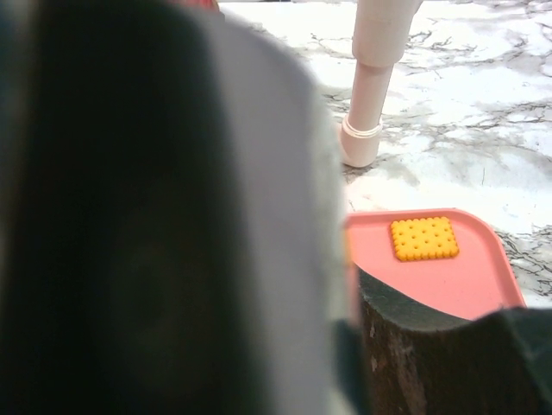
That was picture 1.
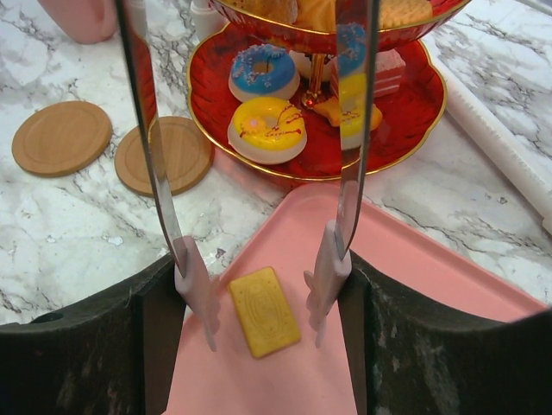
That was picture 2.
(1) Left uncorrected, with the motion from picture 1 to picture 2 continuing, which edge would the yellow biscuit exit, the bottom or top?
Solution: bottom
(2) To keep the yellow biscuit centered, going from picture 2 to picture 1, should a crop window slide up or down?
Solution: up
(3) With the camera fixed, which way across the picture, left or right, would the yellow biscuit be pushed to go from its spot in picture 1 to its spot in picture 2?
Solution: left
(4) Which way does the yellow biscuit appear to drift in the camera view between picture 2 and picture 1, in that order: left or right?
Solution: right
